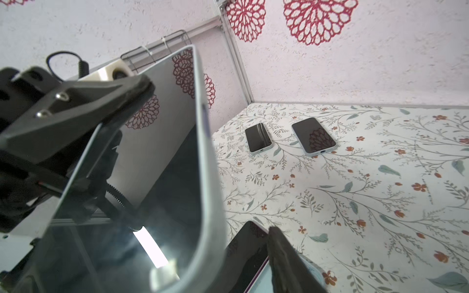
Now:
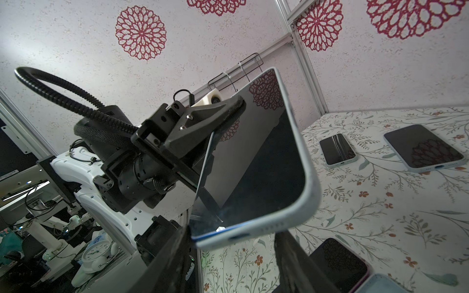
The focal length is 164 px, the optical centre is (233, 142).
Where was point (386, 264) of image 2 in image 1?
[287, 235]
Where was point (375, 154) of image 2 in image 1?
[285, 142]
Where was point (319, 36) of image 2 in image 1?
[246, 27]
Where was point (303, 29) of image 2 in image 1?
[232, 15]
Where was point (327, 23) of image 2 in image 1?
[252, 14]
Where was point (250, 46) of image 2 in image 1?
[176, 21]
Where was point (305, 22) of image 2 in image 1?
[233, 8]
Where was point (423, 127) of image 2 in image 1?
[315, 120]
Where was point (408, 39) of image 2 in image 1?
[310, 45]
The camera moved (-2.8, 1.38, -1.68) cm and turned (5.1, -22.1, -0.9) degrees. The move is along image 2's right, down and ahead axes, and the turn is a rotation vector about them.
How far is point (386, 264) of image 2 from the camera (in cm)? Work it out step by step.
Same point in image 1: (287, 235)
Lens distortion: small, but non-square pixels can throw off triangulation
Estimated depth ≈ 23.2 cm
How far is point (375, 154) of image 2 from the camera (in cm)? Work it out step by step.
Same point in image 1: (285, 142)
Lens distortion: small
Corrected for the turn = (285, 142) rotated by (-5.1, 22.1, 0.9) degrees = (370, 160)
Shift in y = 160 − 154 = 6 px, too small to triangulate
Estimated depth ≈ 40.3 cm
